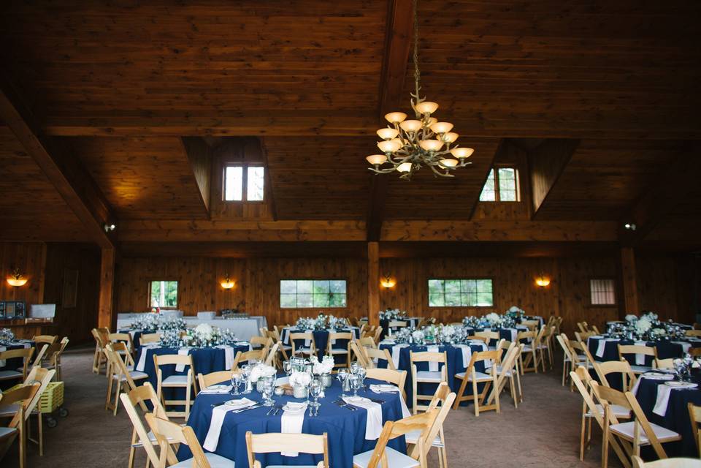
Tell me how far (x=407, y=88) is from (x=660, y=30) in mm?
4000

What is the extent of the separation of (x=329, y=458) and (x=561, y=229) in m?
10.7

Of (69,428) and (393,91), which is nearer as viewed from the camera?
(69,428)

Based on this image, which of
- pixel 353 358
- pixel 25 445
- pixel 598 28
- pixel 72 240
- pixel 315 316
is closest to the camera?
pixel 25 445

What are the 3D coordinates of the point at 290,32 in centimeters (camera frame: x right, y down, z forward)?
(-92, -311, 766)

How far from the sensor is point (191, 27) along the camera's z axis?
7543mm

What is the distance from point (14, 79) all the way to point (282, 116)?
4435mm

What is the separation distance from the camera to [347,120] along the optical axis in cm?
879

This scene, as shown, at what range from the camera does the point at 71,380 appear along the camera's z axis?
350 inches

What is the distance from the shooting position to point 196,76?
27.3 ft

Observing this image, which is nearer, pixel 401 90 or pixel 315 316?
pixel 401 90

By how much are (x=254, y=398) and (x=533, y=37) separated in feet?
22.4

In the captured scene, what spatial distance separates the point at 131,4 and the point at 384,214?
683 centimetres

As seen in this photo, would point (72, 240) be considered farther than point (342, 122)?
Yes

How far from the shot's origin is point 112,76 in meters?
8.32

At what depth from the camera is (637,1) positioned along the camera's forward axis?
732 cm

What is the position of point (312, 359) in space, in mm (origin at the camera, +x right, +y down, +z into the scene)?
(-328, 1091, 4320)

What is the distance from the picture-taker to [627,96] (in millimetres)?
8859

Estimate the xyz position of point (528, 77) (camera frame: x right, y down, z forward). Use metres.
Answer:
(3.01, -2.64, 8.40)

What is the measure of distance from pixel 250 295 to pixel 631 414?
11525 mm

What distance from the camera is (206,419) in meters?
3.65

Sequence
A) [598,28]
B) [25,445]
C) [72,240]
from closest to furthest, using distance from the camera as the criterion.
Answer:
[25,445], [598,28], [72,240]

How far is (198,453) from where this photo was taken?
9.40 feet
